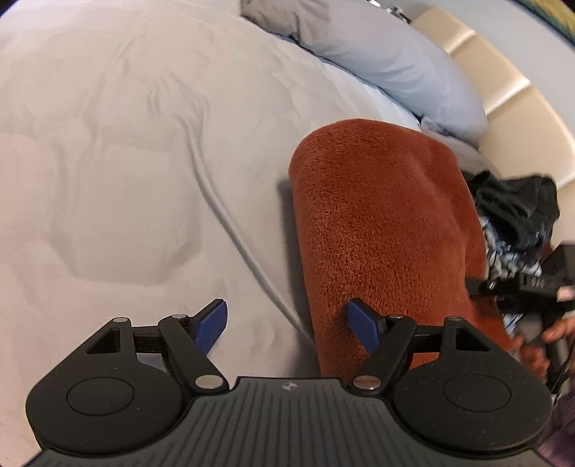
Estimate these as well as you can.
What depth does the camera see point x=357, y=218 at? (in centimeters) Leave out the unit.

18.1

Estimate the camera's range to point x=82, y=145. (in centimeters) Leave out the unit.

16.4

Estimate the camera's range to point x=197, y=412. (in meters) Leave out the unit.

0.049

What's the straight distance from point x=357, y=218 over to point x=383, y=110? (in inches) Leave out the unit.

20.8

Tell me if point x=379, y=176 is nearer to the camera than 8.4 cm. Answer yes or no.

No

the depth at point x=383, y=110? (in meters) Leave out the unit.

0.572

